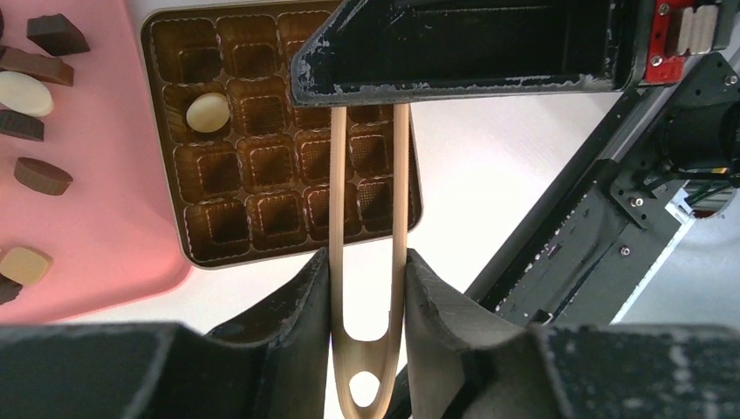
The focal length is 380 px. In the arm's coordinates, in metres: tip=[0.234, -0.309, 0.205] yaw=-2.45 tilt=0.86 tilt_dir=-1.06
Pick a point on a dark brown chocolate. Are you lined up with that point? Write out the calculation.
Dark brown chocolate: at (52, 32)
Spot straight below the gripper: (332, 226)
Gap right in the picture ≈ -0.195 m
Gap up in the picture ≈ 0.139 m
Picture right, in the arm's axes = (cos(yaw), sin(yaw)) = (cos(-2.45), sin(-2.45)) = (-0.770, -0.638)
Picture up, in the arm's axes = (-sin(yaw), cos(yaw)) = (0.638, -0.770)
Move = gap right · picture right + gap up · picture up = -0.195 · (-0.770, -0.638) + 0.139 · (0.638, -0.770) = (0.239, 0.017) m
Target = tip + move = (0.234, -0.309) + (0.239, 0.017) = (0.473, -0.292) m
Distance to move = √(0.239² + 0.017²) = 0.240 m
Lined up (within 0.02 m)? 0.240 ≥ 0.02, so no
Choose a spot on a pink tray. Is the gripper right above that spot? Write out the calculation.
Pink tray: at (101, 227)
Spot straight below the gripper: (332, 226)
Gap right in the picture ≈ -0.182 m
Gap up in the picture ≈ -0.001 m
Picture right, in the arm's axes = (cos(yaw), sin(yaw)) = (cos(-2.45), sin(-2.45)) = (-0.770, -0.638)
Picture up, in the arm's axes = (-sin(yaw), cos(yaw)) = (0.638, -0.770)
Move = gap right · picture right + gap up · picture up = -0.182 · (-0.770, -0.638) + (-0.001) · (0.638, -0.770) = (0.140, 0.117) m
Target = tip + move = (0.234, -0.309) + (0.140, 0.117) = (0.374, -0.192) m
Distance to move = √(0.140² + 0.117²) = 0.182 m
Lined up (within 0.02 m)? 0.182 ≥ 0.02, so no
